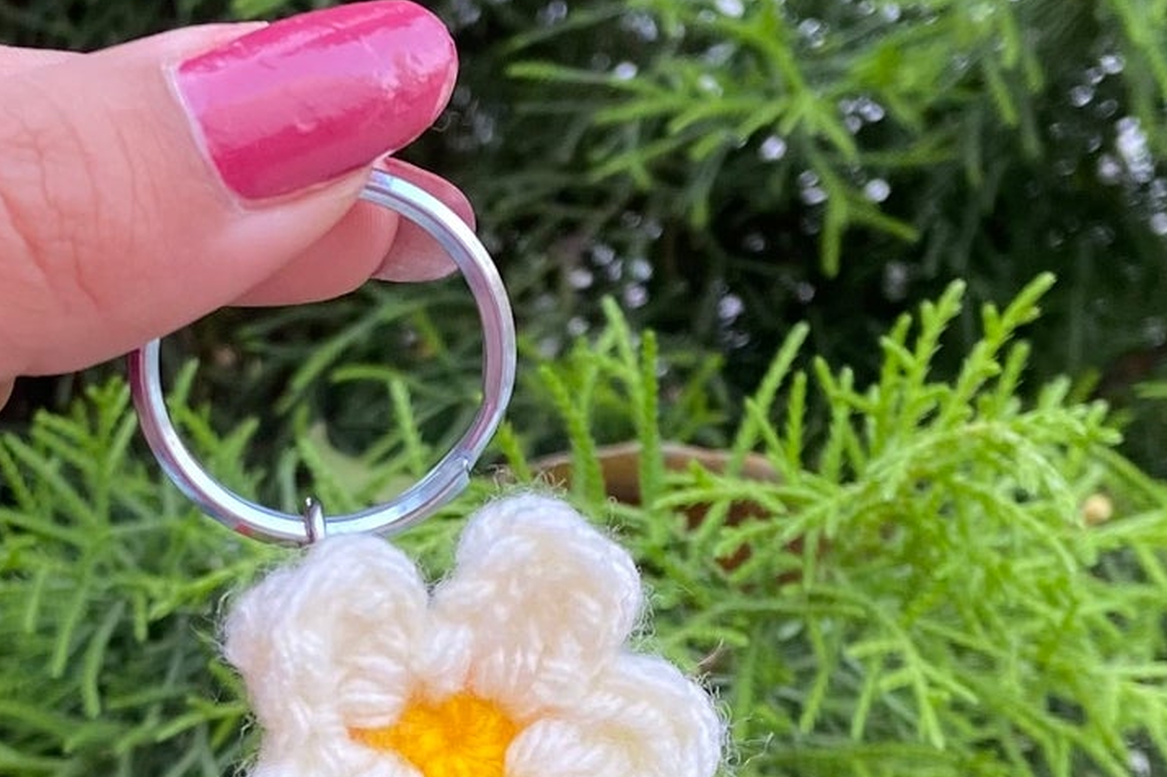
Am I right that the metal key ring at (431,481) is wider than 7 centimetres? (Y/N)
N
